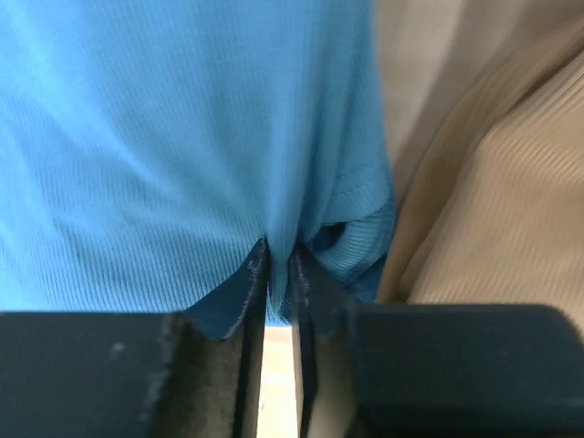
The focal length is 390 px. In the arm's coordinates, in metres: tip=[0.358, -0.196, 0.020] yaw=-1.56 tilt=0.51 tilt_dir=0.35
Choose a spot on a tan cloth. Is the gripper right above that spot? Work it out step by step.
Tan cloth: pixel (501, 226)
Spot straight below the gripper: (280, 251)
Offset right in the image ≈ 0.076 m
Offset up in the image ≈ 0.018 m
Image right, in the arm's axes = (cos(yaw), sin(yaw)) = (cos(-1.56), sin(-1.56)) = (0.011, -1.000)
Image up, in the arm's axes = (-sin(yaw), cos(yaw)) = (1.000, 0.011)
Move = offset right × image right + offset up × image up = 0.076 × (0.011, -1.000) + 0.018 × (1.000, 0.011) = (0.019, -0.076) m
New position = tip + move = (0.358, -0.196) + (0.019, -0.076) = (0.377, -0.272) m
Distance to move = √(0.019² + (-0.076)²) = 0.078 m
Lined up (within 0.02 m)? 0.078 ≥ 0.02, so no
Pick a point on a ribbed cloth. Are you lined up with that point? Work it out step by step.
Ribbed cloth: pixel (174, 116)
Spot straight below the gripper: (280, 251)
Offset right in the image ≈ -0.033 m
Offset up in the image ≈ 0.052 m
Image right, in the arm's axes = (cos(yaw), sin(yaw)) = (cos(-1.56), sin(-1.56)) = (0.011, -1.000)
Image up, in the arm's axes = (-sin(yaw), cos(yaw)) = (1.000, 0.011)
Move = offset right × image right + offset up × image up = -0.033 × (0.011, -1.000) + 0.052 × (1.000, 0.011) = (0.052, 0.034) m
New position = tip + move = (0.358, -0.196) + (0.052, 0.034) = (0.410, -0.162) m
Distance to move = √(0.052² + 0.034²) = 0.062 m
Lined up (within 0.02 m)? 0.062 ≥ 0.02, so no
